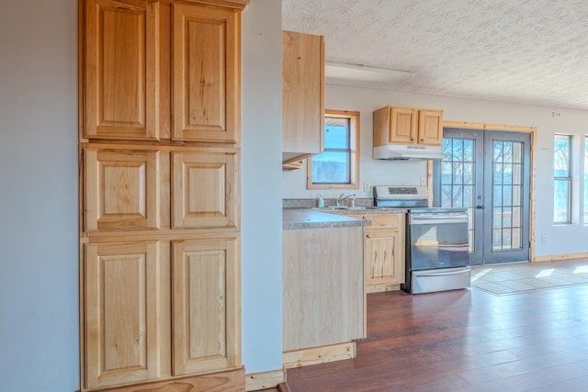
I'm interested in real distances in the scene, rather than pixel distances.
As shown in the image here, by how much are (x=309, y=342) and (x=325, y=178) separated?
2443mm

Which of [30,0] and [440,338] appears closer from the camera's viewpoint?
[30,0]

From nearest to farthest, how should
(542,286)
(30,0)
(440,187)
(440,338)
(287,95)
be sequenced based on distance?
(30,0) → (287,95) → (440,338) → (542,286) → (440,187)

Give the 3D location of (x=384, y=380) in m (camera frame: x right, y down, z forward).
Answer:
(0.54, 1.09, 2.02)

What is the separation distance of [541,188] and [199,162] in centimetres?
571

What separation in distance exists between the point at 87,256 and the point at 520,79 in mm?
4690

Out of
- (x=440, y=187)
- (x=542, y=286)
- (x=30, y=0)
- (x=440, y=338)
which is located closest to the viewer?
(x=30, y=0)

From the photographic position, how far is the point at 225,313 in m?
1.79

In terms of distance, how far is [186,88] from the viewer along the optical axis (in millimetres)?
1725

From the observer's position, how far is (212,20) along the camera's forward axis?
1.74 meters

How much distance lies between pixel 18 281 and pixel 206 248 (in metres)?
0.85

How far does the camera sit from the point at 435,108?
15.7ft

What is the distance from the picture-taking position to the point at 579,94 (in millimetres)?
4656

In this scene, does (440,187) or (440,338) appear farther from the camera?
(440,187)

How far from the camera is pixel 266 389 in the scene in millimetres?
1895

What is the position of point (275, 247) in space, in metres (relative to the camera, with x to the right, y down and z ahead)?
(-0.11, 0.29, 1.91)

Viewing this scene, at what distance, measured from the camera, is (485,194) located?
16.4 ft

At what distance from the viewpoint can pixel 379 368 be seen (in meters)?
2.16

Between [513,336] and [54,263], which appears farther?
[513,336]

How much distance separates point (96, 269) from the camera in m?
1.63

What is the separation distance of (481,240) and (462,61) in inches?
107

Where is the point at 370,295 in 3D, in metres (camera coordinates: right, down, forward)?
(0.84, 1.08, 3.71)

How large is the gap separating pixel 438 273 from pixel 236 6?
3.36 metres
